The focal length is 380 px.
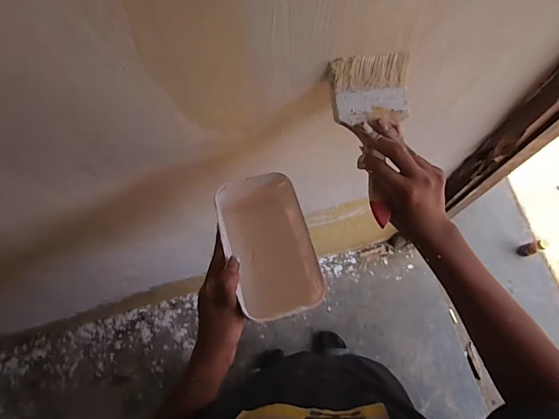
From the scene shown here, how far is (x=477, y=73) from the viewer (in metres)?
0.53

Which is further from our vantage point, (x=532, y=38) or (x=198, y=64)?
(x=532, y=38)

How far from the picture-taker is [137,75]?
0.38 metres

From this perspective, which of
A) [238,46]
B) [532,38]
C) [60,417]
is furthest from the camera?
[60,417]

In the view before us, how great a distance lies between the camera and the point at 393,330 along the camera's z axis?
1491 millimetres

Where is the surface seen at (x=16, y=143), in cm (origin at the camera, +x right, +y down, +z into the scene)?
(-29.6, -7.4, 42.5)

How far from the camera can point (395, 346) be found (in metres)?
1.48

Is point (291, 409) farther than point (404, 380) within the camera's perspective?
No

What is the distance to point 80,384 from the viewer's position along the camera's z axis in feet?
4.76

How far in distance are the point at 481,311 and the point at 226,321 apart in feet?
0.97

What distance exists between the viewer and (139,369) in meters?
1.46

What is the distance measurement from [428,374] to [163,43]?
1491mm

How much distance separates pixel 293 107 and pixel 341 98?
2.79 inches

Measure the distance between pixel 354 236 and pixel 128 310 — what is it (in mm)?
953

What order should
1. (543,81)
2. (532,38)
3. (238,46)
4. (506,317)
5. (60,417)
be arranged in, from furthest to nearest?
1. (60,417)
2. (543,81)
3. (532,38)
4. (506,317)
5. (238,46)

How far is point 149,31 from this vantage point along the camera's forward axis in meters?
0.33

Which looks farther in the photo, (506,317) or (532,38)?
(532,38)

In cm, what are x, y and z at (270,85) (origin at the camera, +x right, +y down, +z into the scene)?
(-1.1, -14.3, 43.9)

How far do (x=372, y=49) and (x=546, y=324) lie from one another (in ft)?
5.37

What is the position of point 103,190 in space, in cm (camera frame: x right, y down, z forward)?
(-24.9, -2.8, 53.7)

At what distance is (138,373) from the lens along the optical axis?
1455 millimetres

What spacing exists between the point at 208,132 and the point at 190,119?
0.123 feet

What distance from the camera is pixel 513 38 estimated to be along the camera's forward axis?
47.4cm
